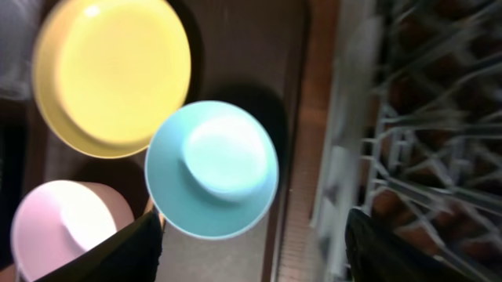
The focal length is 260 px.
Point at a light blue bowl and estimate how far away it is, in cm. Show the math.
Position in the image: (213, 218)
Endpoints: (211, 101), (211, 239)
Span in pixels = 239 - 101 = 138 px
True span: about 11.8 cm
Depth = focal length * true span / span in pixels = 260 * 11.8 / 138 = 22.2 cm
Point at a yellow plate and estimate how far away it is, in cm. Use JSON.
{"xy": [112, 54], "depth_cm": 28.0}
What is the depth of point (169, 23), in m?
0.258
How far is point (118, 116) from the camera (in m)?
0.281
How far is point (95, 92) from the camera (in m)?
0.285
